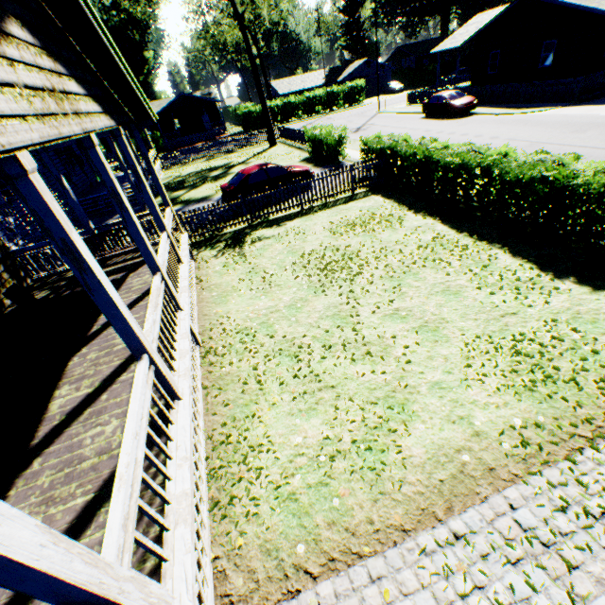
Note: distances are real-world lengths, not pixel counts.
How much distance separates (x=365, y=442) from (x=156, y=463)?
2885 millimetres

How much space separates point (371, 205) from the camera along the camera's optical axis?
12.4m

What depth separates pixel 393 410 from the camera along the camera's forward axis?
16.2ft

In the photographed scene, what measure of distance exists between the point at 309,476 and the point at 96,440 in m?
3.09

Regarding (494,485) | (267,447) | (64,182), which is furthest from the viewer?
(64,182)

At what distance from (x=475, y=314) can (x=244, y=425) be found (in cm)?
512

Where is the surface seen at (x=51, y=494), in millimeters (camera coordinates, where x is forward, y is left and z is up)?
(3803, 3155, -2418)

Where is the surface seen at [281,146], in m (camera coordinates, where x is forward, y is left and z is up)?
(29.42, 2.07, 15.22)

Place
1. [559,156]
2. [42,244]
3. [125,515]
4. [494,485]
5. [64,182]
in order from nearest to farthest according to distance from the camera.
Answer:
[125,515]
[494,485]
[559,156]
[64,182]
[42,244]

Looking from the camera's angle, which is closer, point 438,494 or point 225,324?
point 438,494

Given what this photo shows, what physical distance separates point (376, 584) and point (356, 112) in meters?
47.3

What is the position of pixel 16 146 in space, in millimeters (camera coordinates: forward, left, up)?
(2635, 2491, 1354)

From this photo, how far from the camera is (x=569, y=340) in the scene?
5.37m

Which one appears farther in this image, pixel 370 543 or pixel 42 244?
pixel 42 244

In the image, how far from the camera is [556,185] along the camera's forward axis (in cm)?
716

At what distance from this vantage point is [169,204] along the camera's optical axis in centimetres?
995

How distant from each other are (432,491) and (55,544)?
3.95 meters

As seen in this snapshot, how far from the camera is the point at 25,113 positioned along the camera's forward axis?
117 inches

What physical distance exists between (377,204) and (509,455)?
33.5ft

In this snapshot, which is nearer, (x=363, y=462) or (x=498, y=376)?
(x=363, y=462)

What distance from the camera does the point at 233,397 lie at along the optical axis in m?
5.78

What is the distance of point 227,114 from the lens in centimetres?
7938

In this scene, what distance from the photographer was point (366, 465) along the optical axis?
14.2 feet
